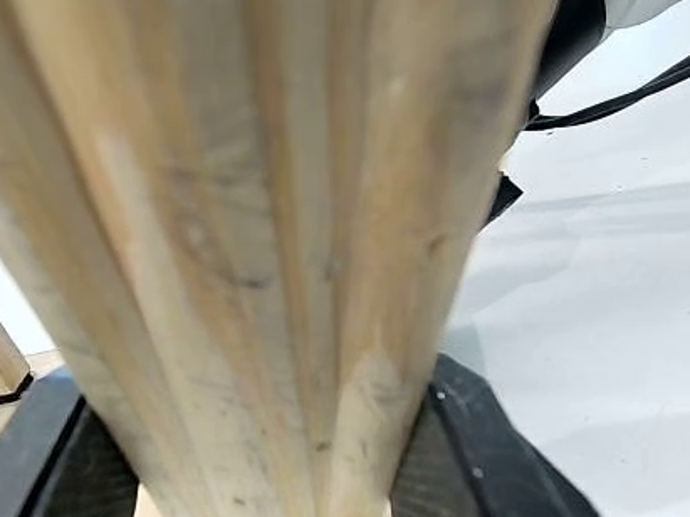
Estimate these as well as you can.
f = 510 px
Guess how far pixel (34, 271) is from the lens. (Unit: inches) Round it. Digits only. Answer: 2
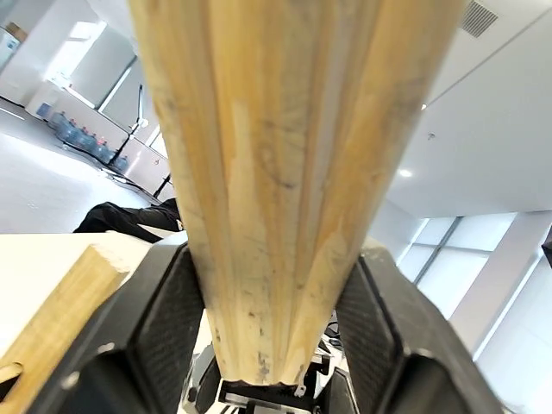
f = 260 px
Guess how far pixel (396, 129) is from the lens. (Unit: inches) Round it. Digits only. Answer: 2
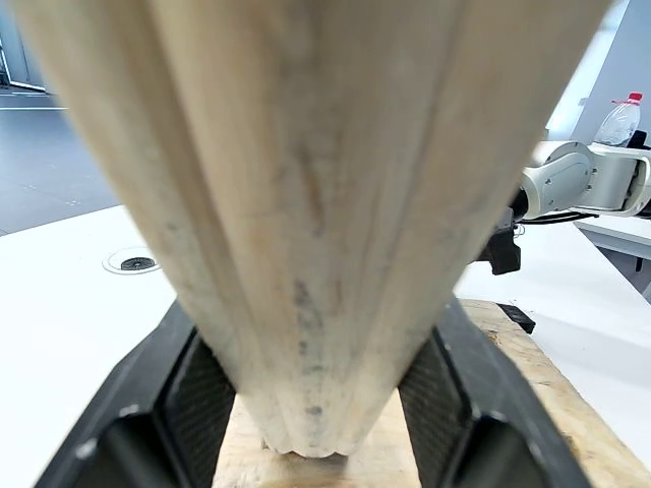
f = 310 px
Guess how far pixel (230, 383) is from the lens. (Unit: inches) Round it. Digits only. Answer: 3
